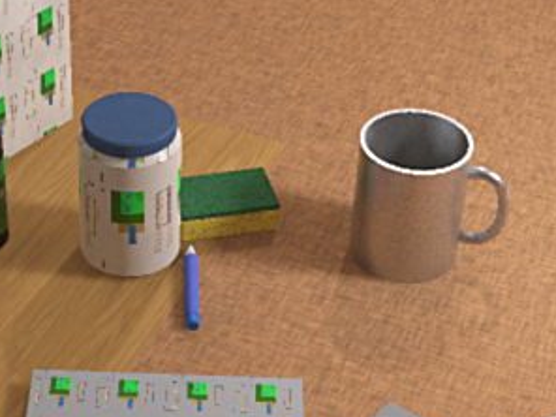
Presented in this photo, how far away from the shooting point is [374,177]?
1292 millimetres

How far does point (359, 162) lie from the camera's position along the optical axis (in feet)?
4.299

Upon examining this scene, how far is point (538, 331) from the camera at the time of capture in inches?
51.25

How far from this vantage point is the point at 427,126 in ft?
4.419

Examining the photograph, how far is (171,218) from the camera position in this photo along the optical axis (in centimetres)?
130.8

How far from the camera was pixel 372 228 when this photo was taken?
4.329 feet

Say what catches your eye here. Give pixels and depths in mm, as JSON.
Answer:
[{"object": "marker", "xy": [192, 290], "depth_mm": 1301}, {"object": "mug", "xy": [416, 205], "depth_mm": 1290}]

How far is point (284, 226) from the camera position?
1393 millimetres
